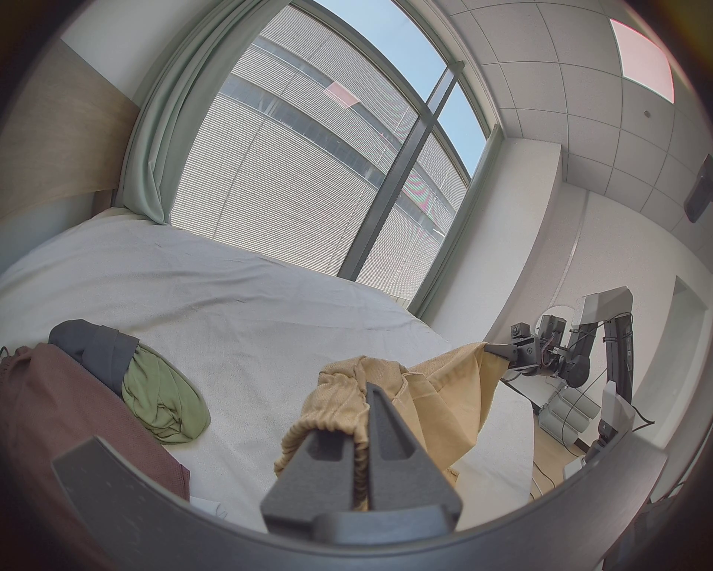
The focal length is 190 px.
Tell me how far into the scene the point at (519, 230) sits, measured from the camera. Tell me briefly.
Around 160.7cm.
Tell me how far into the scene the point at (355, 125) sits, measured from the camera. Tell me briefly.
Around 112.6cm.
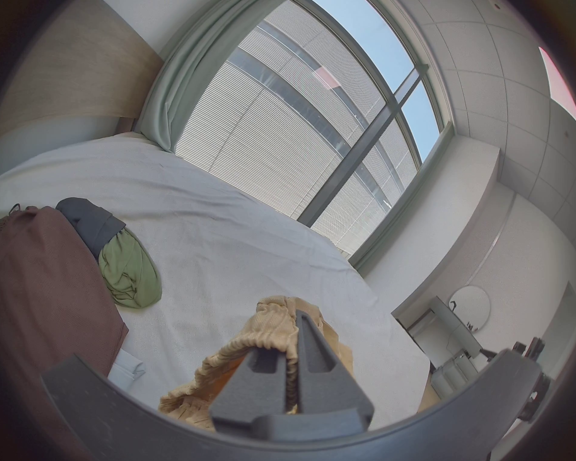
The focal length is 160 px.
Tell me how far into the scene the point at (193, 184) sits, measured from the camera. Tell me briefly.
Around 65.4cm.
Tell me how far into the scene the point at (245, 162) sits, measured from the camera. Tell me briefly.
Around 114.0cm.
